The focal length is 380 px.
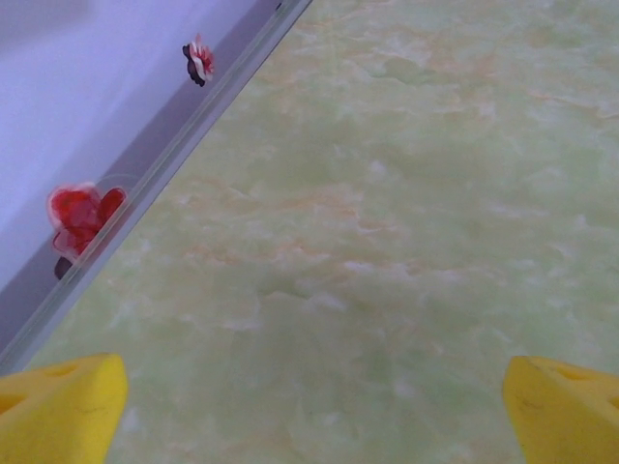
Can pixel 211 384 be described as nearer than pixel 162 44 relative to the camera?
Yes

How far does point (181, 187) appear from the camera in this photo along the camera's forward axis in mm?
261

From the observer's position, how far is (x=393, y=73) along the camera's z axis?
0.288 m

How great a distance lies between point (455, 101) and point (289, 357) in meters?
0.204

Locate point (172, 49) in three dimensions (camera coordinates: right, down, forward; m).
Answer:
(-0.118, -0.157, 0.325)

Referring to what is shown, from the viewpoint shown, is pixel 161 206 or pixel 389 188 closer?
pixel 389 188

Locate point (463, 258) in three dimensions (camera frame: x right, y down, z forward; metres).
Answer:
(0.082, 0.014, 0.202)

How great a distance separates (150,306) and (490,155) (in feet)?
0.733

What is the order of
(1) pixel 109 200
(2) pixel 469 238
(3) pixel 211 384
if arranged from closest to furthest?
(3) pixel 211 384
(2) pixel 469 238
(1) pixel 109 200

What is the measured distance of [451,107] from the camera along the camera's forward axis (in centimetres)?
26.1

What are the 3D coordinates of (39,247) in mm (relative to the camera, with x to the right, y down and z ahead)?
(-194, 12, 271)

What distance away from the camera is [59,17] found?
23.9 cm

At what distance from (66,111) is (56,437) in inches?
10.03

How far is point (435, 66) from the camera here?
0.286 m

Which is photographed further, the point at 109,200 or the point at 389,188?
the point at 109,200

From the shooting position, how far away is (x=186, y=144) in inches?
11.69

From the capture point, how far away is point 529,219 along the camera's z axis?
0.208m

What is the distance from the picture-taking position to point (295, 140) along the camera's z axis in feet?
0.875

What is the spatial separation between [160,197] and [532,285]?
23.0 cm

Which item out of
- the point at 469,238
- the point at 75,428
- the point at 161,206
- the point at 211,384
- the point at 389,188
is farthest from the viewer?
the point at 161,206

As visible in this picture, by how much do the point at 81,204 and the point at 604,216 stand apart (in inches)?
13.58

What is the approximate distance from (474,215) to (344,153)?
0.091 m

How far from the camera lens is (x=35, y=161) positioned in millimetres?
252
